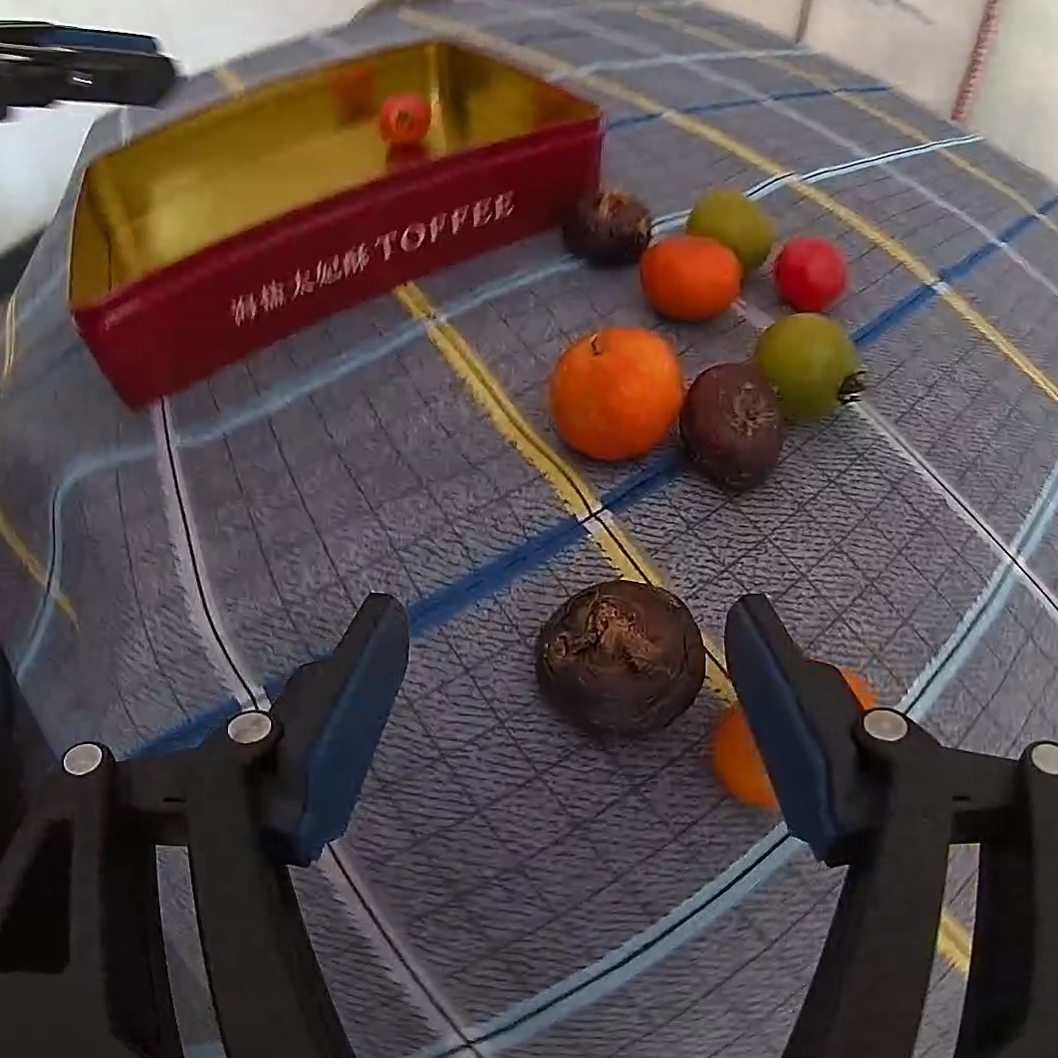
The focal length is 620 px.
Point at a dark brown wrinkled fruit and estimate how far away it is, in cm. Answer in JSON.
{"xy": [623, 648], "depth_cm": 12.7}
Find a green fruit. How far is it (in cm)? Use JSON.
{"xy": [806, 356], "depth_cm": 18.1}
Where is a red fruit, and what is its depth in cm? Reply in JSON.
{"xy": [811, 270], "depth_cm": 22.4}
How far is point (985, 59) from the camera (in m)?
0.58
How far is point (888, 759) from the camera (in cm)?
6.5
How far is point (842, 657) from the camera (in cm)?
15.2
